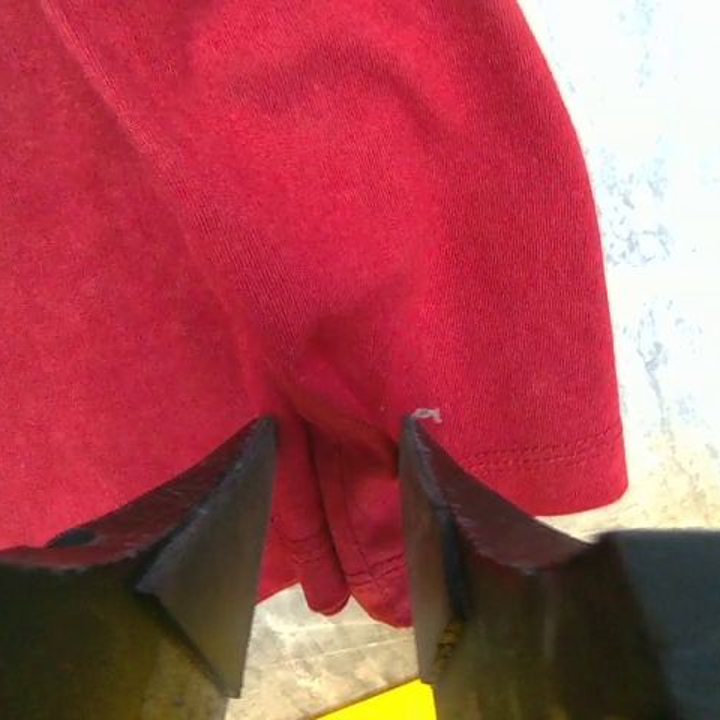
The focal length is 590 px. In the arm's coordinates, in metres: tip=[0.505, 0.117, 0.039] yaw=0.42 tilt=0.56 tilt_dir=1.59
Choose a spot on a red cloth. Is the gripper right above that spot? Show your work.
Red cloth: at (161, 224)
Spot straight below the gripper: (331, 422)
Error right in the image ≈ -0.038 m
Error up in the image ≈ 0.051 m
Image right, in the arm's axes = (cos(yaw), sin(yaw)) = (cos(0.42), sin(0.42)) = (0.913, 0.408)
Image up, in the arm's axes = (-sin(yaw), cos(yaw)) = (-0.408, 0.913)
Move = error right × image right + error up × image up = -0.038 × (0.913, 0.408) + 0.051 × (-0.408, 0.913) = (-0.056, 0.031) m
New position = tip + move = (0.505, 0.117) + (-0.056, 0.031) = (0.449, 0.148) m
Distance to move = √((-0.056)² + 0.031²) = 0.064 m
Lined up (within 0.02 m)? 0.064 ≥ 0.02, so no
